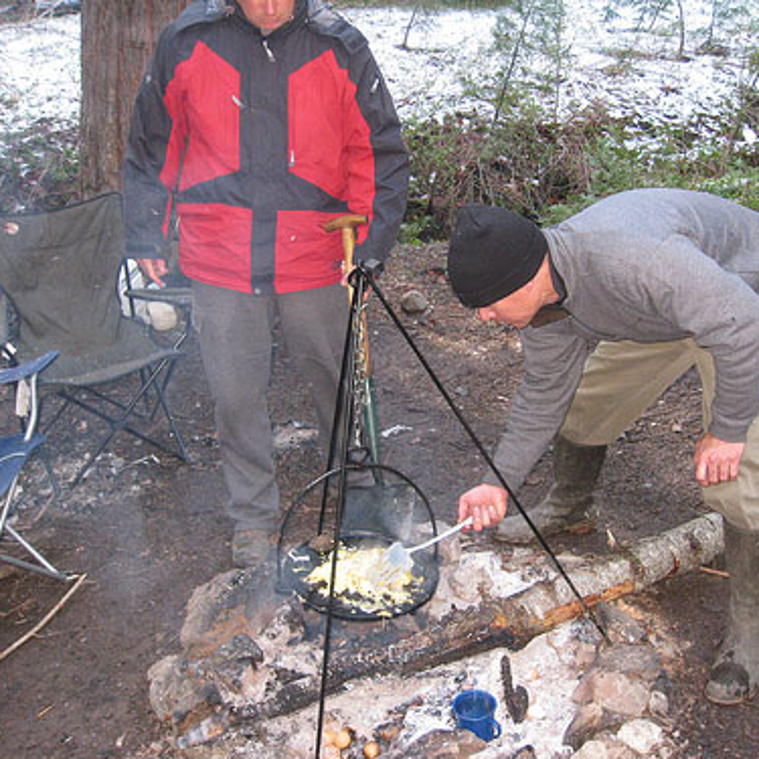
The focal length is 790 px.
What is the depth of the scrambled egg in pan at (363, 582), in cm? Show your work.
Edges: (308, 585), (420, 578)
True size ~ 36.6 cm
Apparent size = sqrt((420 - 308)**2 + (585 - 578)**2) = 112 px
Distance = focal length * true size / apparent size = 790 * 36.6 / 112 = 258.2 cm
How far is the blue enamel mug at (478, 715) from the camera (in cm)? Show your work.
Edges: (482, 689), (482, 740)
True size ~ 15.5 cm
Apparent size = 740 - 689 = 51 px
Distance = focal length * true size / apparent size = 790 * 15.5 / 51 = 240.1 cm
